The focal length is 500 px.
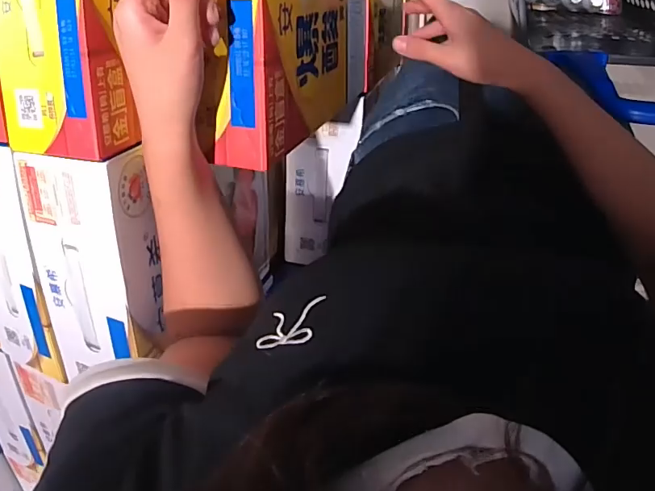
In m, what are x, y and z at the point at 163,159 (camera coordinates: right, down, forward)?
(-0.108, -0.055, 0.313)

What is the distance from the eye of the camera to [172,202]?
333 mm

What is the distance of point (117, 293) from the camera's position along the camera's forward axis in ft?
1.255

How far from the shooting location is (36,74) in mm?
304

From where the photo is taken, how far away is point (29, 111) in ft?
1.052

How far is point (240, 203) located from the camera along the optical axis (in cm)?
57.6

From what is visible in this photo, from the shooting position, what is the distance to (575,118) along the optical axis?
336 mm

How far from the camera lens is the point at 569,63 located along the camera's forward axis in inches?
22.94

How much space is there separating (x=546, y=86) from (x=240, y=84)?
0.231 meters

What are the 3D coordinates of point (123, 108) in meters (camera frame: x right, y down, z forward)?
(-0.149, -0.098, 0.332)

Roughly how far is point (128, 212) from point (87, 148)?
6.5 cm

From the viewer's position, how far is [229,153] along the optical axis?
349 millimetres

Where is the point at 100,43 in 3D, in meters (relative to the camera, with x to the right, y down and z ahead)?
(-0.153, -0.134, 0.291)

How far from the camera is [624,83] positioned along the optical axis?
1074mm
